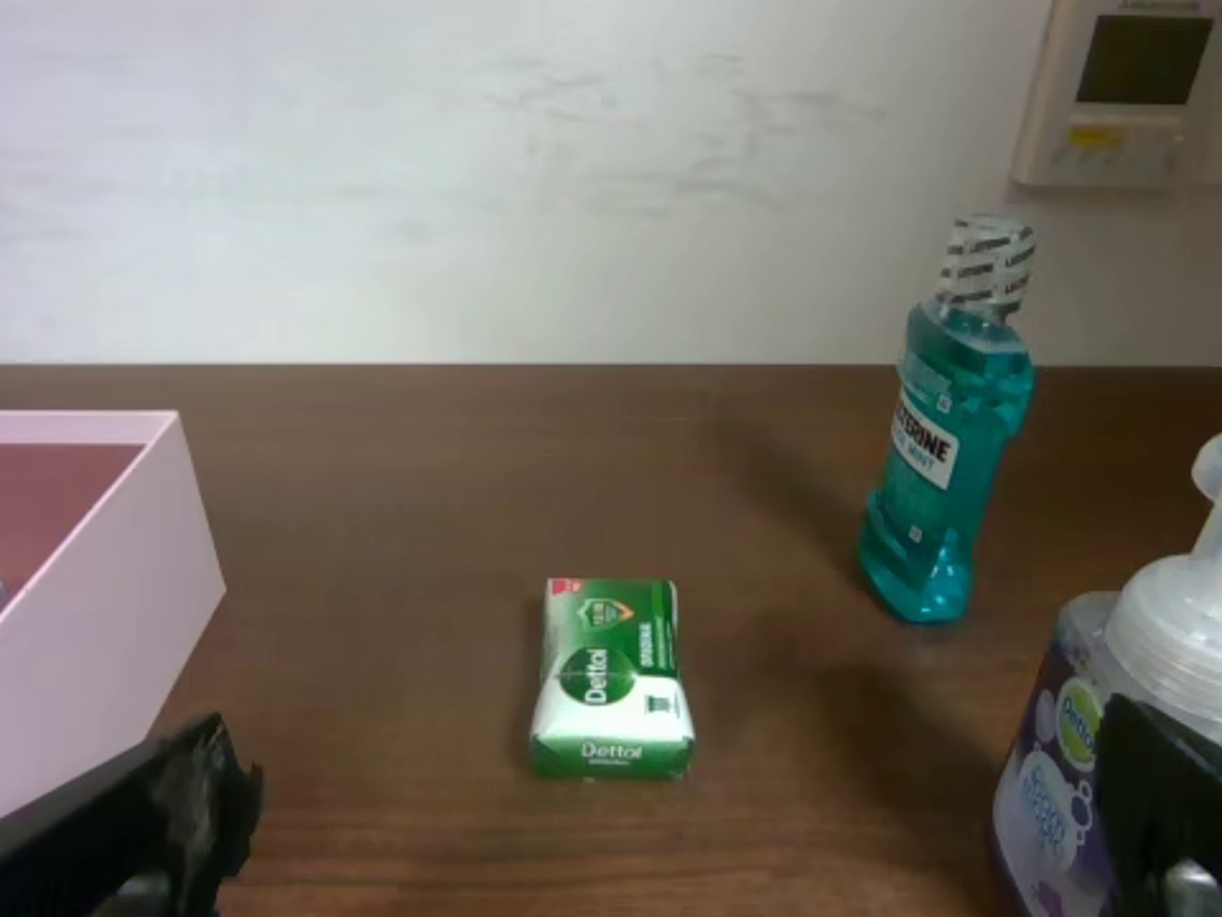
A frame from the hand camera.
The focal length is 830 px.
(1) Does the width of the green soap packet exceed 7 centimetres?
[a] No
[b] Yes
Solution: a
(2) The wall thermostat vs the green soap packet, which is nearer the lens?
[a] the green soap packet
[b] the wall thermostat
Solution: a
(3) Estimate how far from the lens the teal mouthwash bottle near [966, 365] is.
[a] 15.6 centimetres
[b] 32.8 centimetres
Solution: b
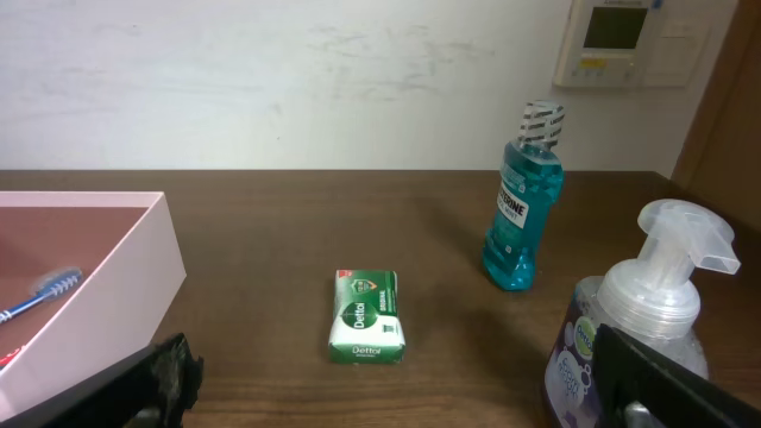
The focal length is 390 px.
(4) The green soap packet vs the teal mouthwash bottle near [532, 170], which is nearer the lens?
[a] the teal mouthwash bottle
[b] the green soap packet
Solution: b
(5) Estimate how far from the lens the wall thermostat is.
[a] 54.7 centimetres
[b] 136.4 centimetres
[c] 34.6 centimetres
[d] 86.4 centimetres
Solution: a
